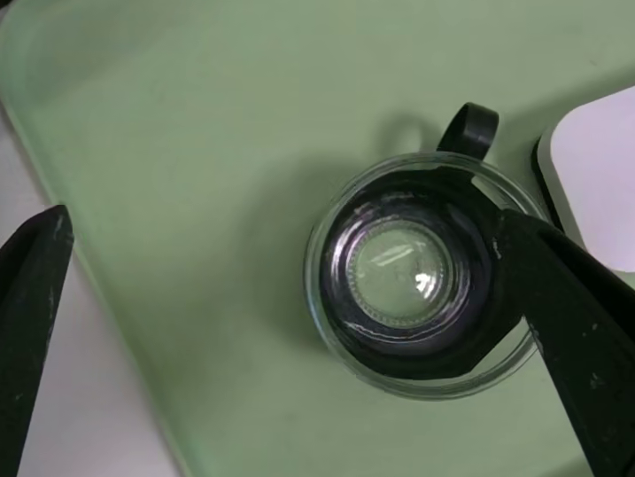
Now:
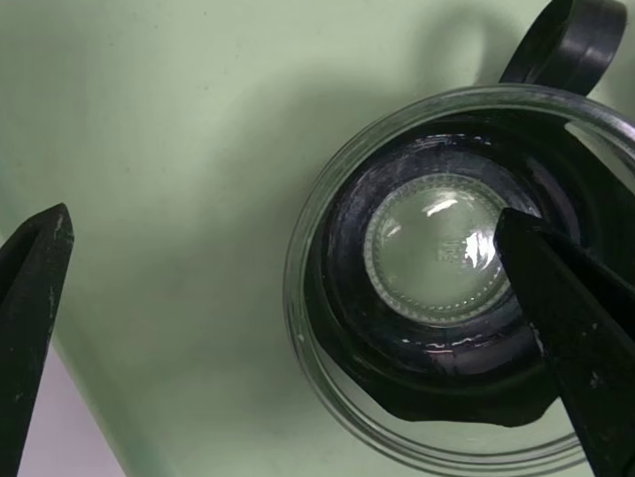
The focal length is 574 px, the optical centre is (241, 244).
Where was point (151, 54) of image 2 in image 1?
[199, 139]
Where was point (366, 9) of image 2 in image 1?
[344, 115]
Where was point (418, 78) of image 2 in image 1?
[379, 159]
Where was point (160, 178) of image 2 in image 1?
[202, 224]
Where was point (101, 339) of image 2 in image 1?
[151, 344]
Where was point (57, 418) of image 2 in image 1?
[110, 411]
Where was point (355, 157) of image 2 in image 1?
[349, 192]
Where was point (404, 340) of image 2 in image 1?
[378, 332]
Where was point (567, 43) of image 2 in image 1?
[466, 132]
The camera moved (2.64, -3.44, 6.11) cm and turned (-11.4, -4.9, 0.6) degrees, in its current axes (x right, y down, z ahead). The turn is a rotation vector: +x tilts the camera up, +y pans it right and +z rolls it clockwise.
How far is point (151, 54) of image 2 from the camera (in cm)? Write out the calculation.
In image 1: (199, 139)
Lens distortion: small
Without the rotation = (199, 139) rotated by (11.4, 4.9, -0.6) degrees = (246, 15)
Parallax in x = 246 - 151 = 95 px
Pixels from centre = 246 - 241 = 5 px
Depth = (focal length · move right - pixels from centre · move ahead) / parallax = (574 · 2.64 - 5 · 6.11) / 95 = (1515.36 - 30.55) / 95 = 1484.81 / 95 = 15.6 cm
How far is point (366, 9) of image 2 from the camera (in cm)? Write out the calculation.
In image 1: (344, 115)
Lens distortion: small
Without the rotation = (344, 115) rotated by (11.4, 4.9, -0.6) degrees = (403, -18)
Parallax in x = 403 - 366 = 37 px
Pixels from centre = 403 - 241 = 162 px
Depth = (focal length · move right - pixels from centre · move ahead) / parallax = (574 · 2.64 - 162 · 6.11) / 37 = (1515.36 - 989.82) / 37 = 525.54 / 37 = 14.2 cm
